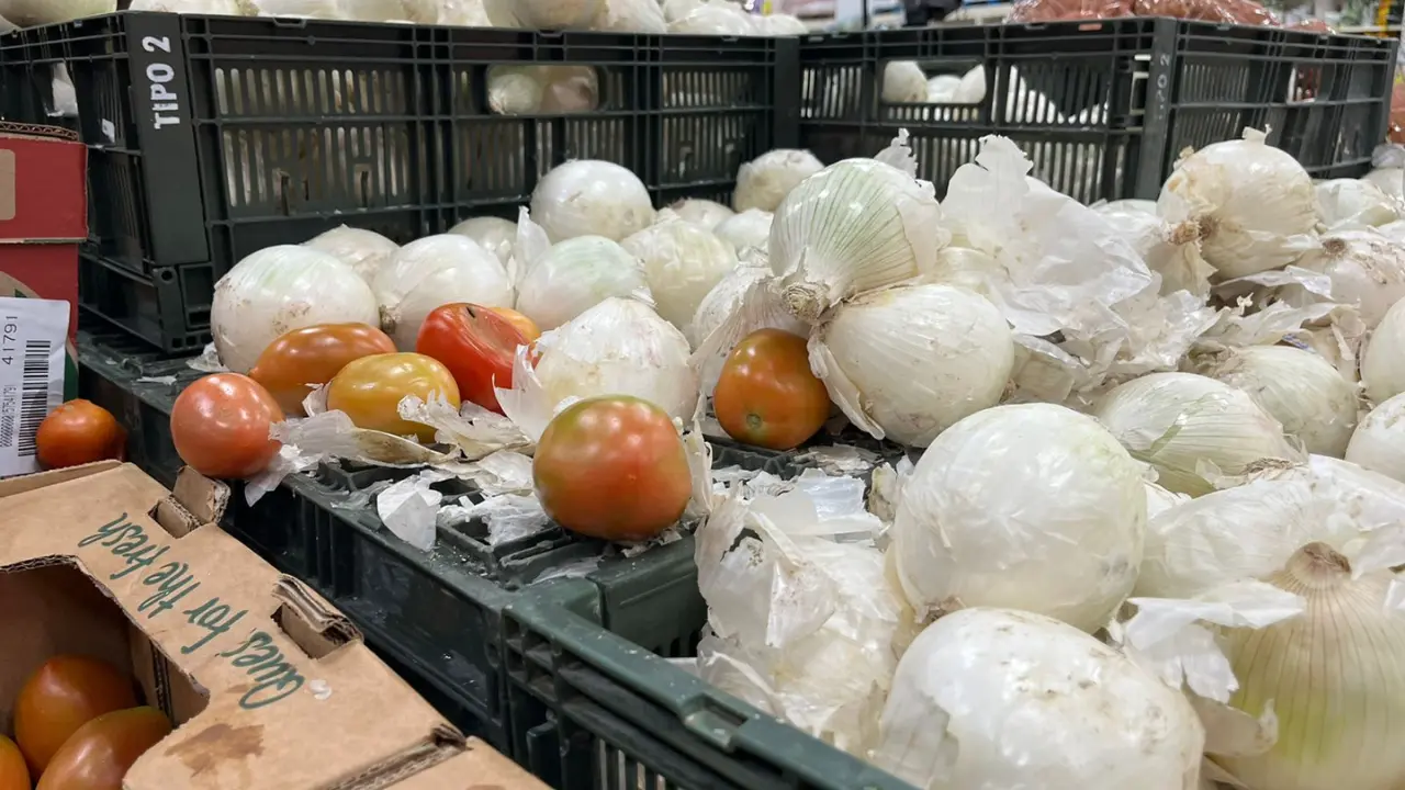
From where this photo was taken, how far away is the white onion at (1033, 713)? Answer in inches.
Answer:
16 inches
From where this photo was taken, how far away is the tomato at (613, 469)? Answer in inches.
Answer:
21 inches
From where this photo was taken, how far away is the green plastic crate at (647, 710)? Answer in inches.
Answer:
17 inches
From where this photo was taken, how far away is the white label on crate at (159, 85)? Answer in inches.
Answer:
32 inches
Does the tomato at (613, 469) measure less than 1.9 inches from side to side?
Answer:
No
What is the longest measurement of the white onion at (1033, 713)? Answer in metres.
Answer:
0.10 metres
